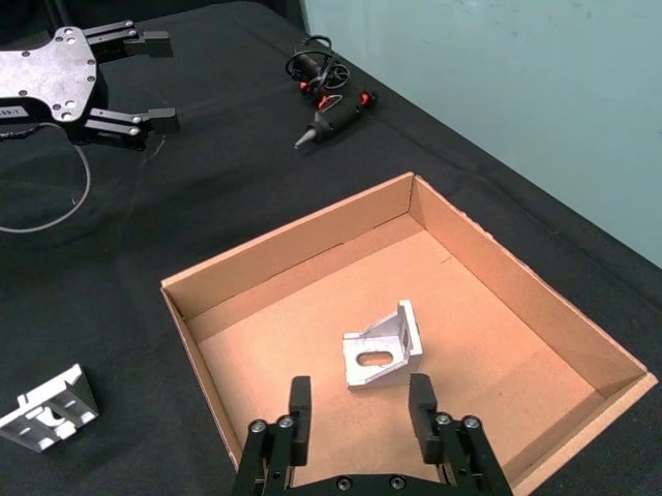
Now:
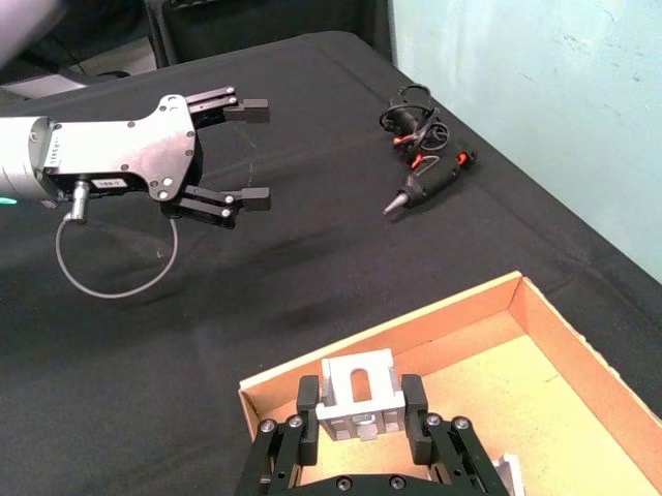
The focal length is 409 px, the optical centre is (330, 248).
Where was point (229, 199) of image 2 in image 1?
[136, 120]
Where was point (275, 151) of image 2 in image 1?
[189, 106]
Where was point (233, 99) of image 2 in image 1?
[132, 32]
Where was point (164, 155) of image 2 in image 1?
[65, 81]
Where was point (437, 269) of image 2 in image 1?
[345, 188]
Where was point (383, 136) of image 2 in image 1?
[292, 87]
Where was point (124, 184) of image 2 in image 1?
[25, 113]
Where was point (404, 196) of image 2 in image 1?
[313, 131]
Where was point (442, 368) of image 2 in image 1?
[352, 262]
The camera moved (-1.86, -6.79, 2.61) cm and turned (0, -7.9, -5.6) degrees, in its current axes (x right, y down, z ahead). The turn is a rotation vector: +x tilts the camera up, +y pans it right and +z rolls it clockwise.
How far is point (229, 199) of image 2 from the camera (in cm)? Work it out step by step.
Same point in image 1: (136, 120)
Lens distortion: small
Without the rotation = (136, 120) rotated by (0, 7.9, 5.6) degrees = (214, 112)
Parallax in y = 112 - 199 = -87 px
Pixels from centre = 112 - 248 = -136 px
Depth = (focal length * move down - pixels from centre * move ahead) / parallax = (409 * (-6.79) - (-136) * 2.61) / (-87) = (-2777.11 - (-354.96)) / (-87) = -2422.15 / (-87) = 27.8 cm
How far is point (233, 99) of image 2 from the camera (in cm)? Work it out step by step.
Same point in image 1: (132, 32)
Lens distortion: small
Without the rotation = (132, 32) rotated by (0, 7.9, 5.6) degrees = (218, 28)
Parallax in y = 28 - 99 = -71 px
Pixels from centre = 28 - 248 = -220 px
Depth = (focal length * move down - pixels from centre * move ahead) / parallax = (409 * (-6.79) - (-220) * 2.61) / (-71) = (-2777.11 - (-574.2)) / (-71) = -2202.91 / (-71) = 31.0 cm
